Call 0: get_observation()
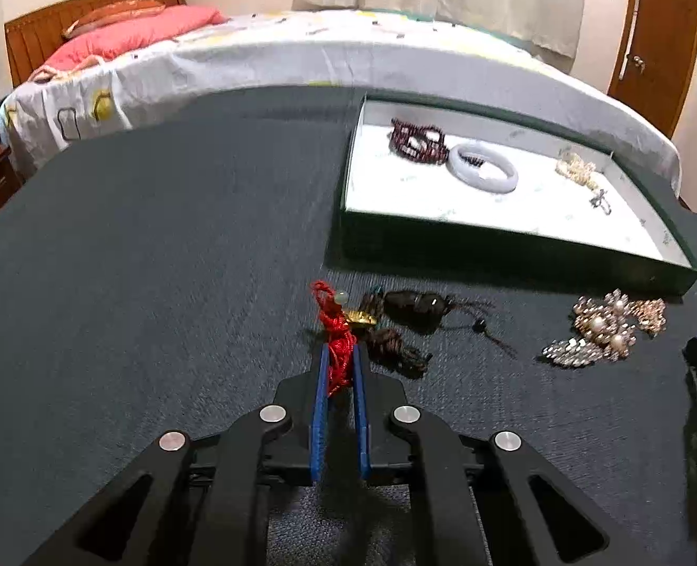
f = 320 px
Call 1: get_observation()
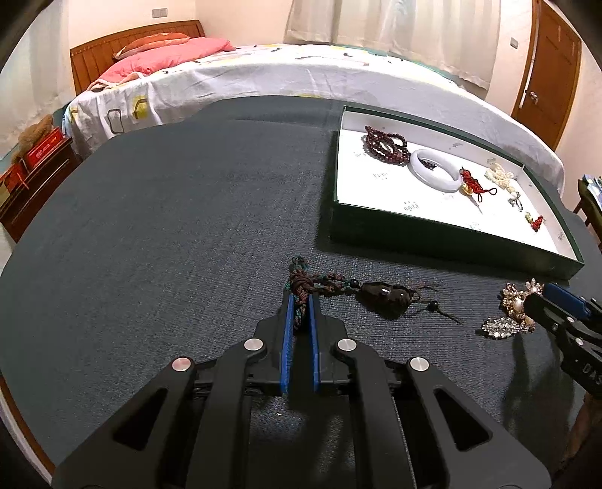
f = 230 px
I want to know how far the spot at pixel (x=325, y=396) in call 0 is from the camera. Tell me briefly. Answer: About 3.7 inches from the camera.
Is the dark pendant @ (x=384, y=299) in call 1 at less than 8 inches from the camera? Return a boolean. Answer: True
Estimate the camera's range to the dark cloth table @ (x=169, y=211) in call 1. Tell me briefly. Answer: Estimated at 7.1 inches.
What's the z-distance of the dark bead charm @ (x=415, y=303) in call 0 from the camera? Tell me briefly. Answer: 6.2 inches.
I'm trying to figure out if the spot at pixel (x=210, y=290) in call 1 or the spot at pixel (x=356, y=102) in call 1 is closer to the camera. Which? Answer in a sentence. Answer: It looks like the spot at pixel (x=210, y=290) in call 1 is nearer.
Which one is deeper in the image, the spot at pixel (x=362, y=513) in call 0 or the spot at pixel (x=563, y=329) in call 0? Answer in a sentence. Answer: The spot at pixel (x=563, y=329) in call 0 sits farther back.
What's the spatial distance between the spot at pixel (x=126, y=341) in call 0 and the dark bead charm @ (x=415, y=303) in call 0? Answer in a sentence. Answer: I'd say 6.1 inches.
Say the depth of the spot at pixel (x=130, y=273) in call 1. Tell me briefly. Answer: Around 5.4 inches.
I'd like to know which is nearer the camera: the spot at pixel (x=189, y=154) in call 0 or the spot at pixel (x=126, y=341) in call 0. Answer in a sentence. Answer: The spot at pixel (x=126, y=341) in call 0 is the nearer one.
